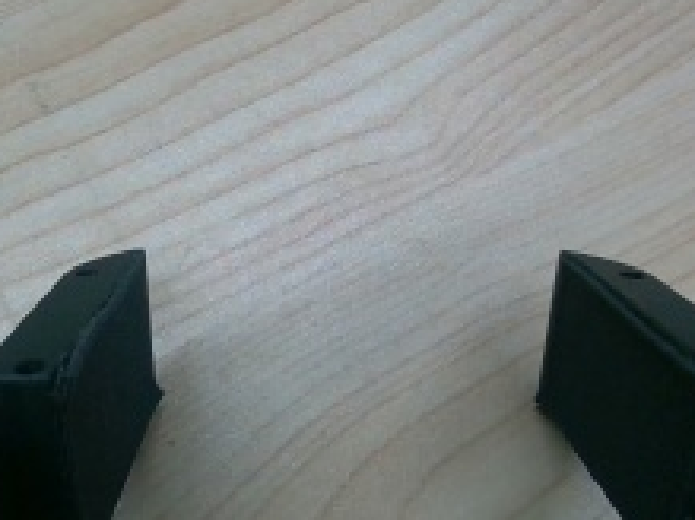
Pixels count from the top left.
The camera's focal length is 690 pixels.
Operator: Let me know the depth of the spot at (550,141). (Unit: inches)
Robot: 5.3 in.
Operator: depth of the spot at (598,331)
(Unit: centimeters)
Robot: 8.5 cm.
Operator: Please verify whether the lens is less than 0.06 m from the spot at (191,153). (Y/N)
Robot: N.
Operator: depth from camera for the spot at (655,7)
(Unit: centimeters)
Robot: 15.5 cm.
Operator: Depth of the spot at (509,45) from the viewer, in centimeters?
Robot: 14.7 cm.
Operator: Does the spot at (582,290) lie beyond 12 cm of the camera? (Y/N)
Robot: N.
